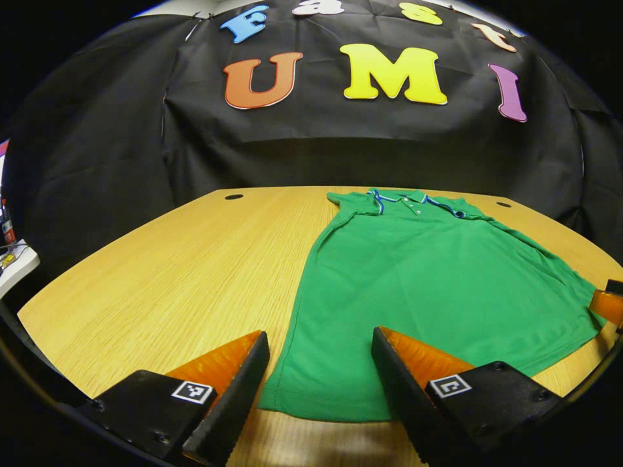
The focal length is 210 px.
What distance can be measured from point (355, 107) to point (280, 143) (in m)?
0.288

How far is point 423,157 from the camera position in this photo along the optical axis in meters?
0.563

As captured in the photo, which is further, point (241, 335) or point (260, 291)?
point (260, 291)

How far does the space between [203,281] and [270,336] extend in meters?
0.122

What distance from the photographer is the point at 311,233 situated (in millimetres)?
328

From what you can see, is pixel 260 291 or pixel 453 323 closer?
pixel 453 323

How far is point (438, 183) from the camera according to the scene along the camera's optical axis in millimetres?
586

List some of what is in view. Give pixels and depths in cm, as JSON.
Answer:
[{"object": "desk", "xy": [169, 279], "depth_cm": 22.0}]

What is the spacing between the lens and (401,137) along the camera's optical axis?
551 mm

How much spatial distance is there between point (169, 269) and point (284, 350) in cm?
21.4

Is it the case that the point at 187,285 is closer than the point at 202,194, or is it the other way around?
the point at 187,285

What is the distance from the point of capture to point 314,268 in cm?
23.0

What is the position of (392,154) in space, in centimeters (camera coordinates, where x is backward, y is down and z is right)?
(-58.9, -29.0, 25.6)

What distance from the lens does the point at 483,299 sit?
15.2 centimetres

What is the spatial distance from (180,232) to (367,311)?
37.1 cm

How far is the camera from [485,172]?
0.519m

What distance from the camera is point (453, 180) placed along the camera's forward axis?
1.855 feet

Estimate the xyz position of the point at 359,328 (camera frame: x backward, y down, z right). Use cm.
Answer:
(-15.2, 8.9, 3.9)
